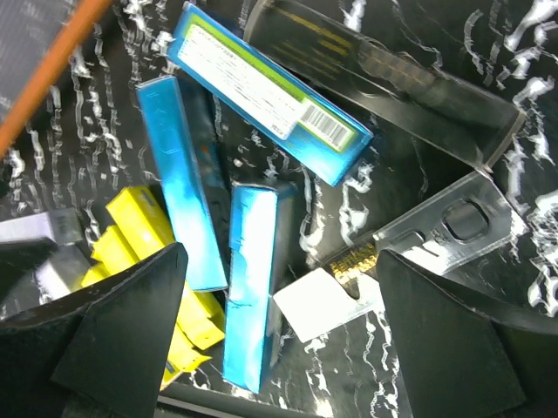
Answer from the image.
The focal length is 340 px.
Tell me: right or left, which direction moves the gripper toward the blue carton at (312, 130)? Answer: right
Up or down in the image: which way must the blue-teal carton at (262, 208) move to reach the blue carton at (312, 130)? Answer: up
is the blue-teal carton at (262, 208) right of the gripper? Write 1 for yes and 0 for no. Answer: 0
